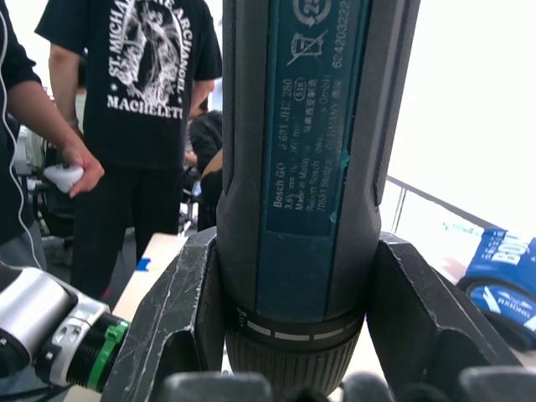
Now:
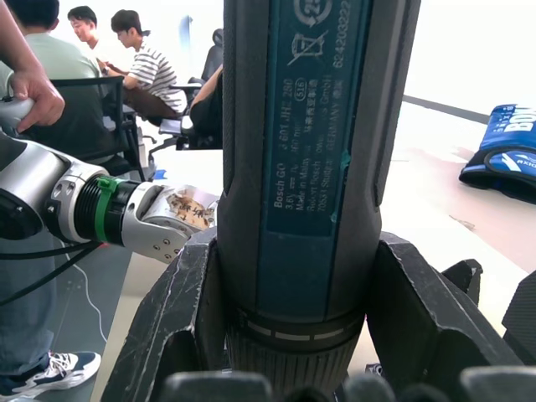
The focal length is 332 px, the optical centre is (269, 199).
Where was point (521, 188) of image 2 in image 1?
[502, 330]
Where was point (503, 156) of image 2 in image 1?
[485, 290]
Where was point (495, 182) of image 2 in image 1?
hidden
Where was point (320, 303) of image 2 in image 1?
on the gripper
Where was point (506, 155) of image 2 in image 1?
[488, 290]
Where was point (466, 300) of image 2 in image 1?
on the gripper
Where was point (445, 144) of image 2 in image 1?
[438, 254]
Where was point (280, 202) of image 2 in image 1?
moved
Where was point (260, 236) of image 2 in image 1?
on the gripper
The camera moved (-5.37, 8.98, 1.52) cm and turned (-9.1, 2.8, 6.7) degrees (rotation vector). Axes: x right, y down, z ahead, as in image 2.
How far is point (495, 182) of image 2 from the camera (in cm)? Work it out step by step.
Match in image 1: hidden, so can't triangulate
Depth ≈ 52.3 cm
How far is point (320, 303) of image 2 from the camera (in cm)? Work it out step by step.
Match in image 1: it moves with the camera, so can't triangulate
Depth ≈ 7.1 cm
